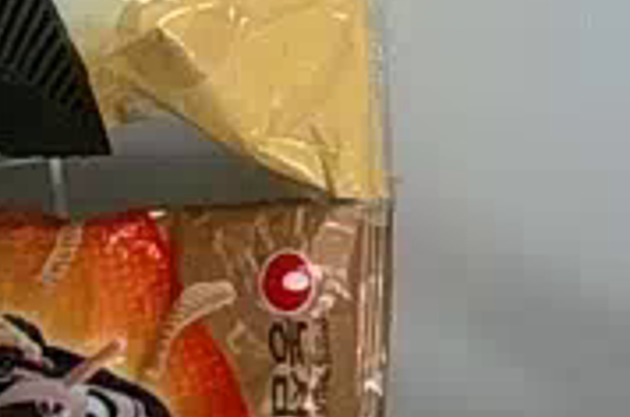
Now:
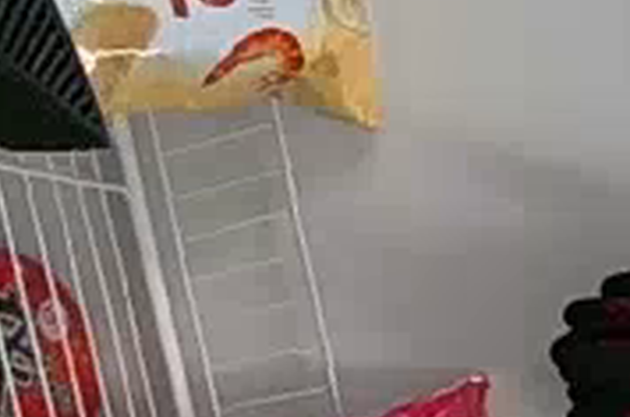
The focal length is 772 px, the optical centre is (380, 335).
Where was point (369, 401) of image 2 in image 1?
out of view
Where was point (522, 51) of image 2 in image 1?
[536, 47]
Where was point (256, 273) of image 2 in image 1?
hidden
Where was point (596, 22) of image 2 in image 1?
out of view
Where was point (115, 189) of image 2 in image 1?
out of view
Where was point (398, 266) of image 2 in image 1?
out of view
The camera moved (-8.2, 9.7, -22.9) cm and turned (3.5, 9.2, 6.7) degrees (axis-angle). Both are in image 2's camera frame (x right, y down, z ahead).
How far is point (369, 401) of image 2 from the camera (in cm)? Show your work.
Same point in image 1: out of view, so can't triangulate
Depth ≈ 47.2 cm
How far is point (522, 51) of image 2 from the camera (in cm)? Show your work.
Same point in image 1: (536, 47)
Lens distortion: small
Without the rotation = (536, 47) rotated by (-3.5, -9.2, -6.7) degrees = (378, 95)
Disparity in x = 378 - 522 = -144 px
Pixels from centre = 378 - 380 = -2 px
Depth = (focal length × move right - pixels from centre × move ahead) / disparity = (772 × (-8.2) - (-2) × (-22.9)) / (-144) = (-6330.4 - 45.8) / (-144) = -6376.2 / (-144) = 44.3 cm
